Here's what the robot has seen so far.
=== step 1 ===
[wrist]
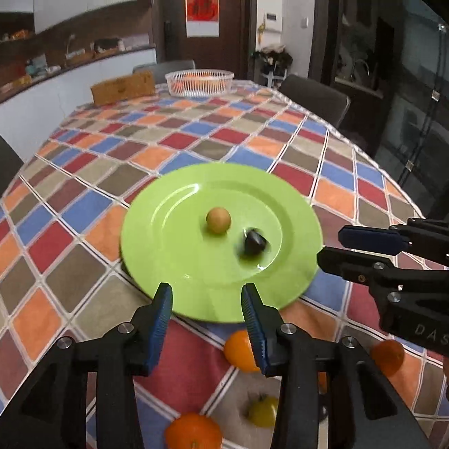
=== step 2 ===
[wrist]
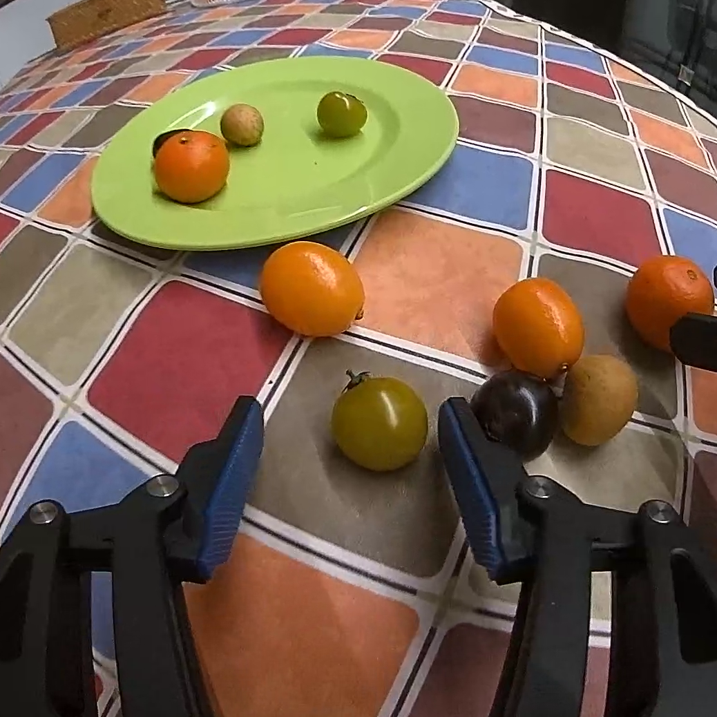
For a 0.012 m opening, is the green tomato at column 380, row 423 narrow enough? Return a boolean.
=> False
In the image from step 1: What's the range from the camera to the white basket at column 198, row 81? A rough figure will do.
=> The white basket at column 198, row 81 sits about 0.60 m away.
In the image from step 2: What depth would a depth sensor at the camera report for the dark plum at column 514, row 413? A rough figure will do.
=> Its depth is about 0.11 m.
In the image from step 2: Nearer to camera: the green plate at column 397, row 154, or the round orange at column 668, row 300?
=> The round orange is closer to the camera.
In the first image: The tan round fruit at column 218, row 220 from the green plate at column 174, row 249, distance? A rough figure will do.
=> Estimated: 0.05 m.
